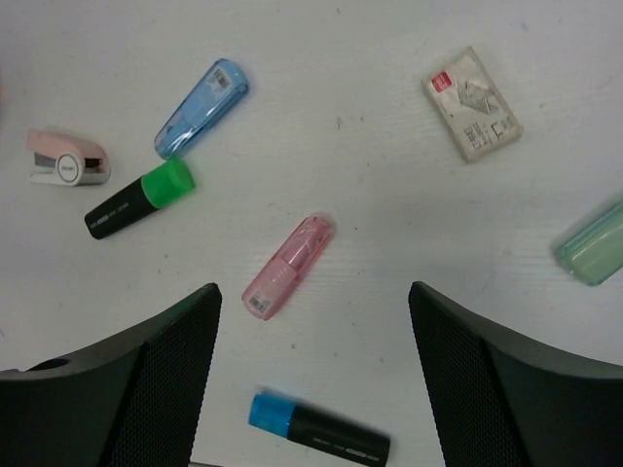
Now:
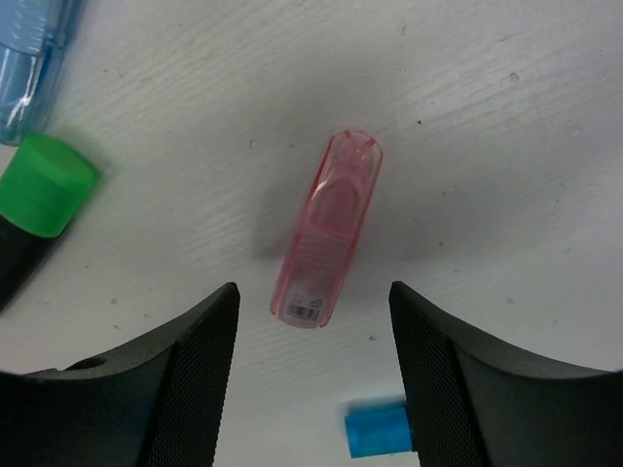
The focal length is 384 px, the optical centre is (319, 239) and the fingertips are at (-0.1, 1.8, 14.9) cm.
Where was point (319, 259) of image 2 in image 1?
[276, 277]
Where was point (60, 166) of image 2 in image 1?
[179, 177]
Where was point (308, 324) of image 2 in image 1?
[257, 314]
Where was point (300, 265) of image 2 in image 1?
[266, 276]
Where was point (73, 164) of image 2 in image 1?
[185, 178]
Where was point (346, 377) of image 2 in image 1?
[267, 366]
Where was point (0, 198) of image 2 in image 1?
[145, 180]
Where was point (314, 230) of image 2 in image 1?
[280, 260]
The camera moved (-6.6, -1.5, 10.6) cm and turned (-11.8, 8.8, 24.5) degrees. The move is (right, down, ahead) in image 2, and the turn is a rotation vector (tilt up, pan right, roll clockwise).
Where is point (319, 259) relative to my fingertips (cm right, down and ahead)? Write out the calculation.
Match in image 1: (276, 277)
Lens distortion: small
Corrected for the turn = (276, 277) rotated by (11.8, -8.8, -24.5) degrees = (220, 227)
Parallax in x = 220 − 319 = -99 px
Pixels from centre = 220 − 319 = -99 px
Depth = (focal length × move right − pixels from centre × move ahead) / parallax = (384 × (-6.6) − (-99) × 10.6) / (-99) = (-2534.4 − (-1049.4)) / (-99) = -1485 / (-99) = 15.0 cm
Right of the camera = (x − centre x) × depth / focal length = (319 − 319) × 15.0 / 384 = 0.0 cm
Down from the camera = (y − centre y) × depth / focal length = (259 − 239) × 15.0 / 384 = 0.8 cm
From the fingertips = (right, down, depth) − fingertips = (0.0, 0.8, 15.0) − (-0.1, 1.8, 14.9) = (0.1, -1.0, 0.1) cm
Would the fingertips close on that exact spot? maybe
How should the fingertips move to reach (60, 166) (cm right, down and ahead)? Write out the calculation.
Match in image 1: (179, 177)
Lens distortion: small
Corrected for the turn = (179, 177) rotated by (11.8, -8.8, -24.5) degrees = (69, 173)
Parallax in x = 69 − 60 = 9 px, too small to triangulate
Estimated depth ≈ 13.3 cm
Right of the camera = (x − centre x) × depth / focal length = (60 − 319) × 13.3 / 384 = -9.0 cm
Down from the camera = (y − centre y) × depth / focal length = (166 − 239) × 13.3 / 384 = -2.5 cm
From the fingertips = (right, down, depth) − fingertips = (-9.0, -2.5, 13.3) − (-0.1, 1.8, 14.9) = (-8.9, -4.3, -1.6) cm
Would the fingertips close on that exact spot? no
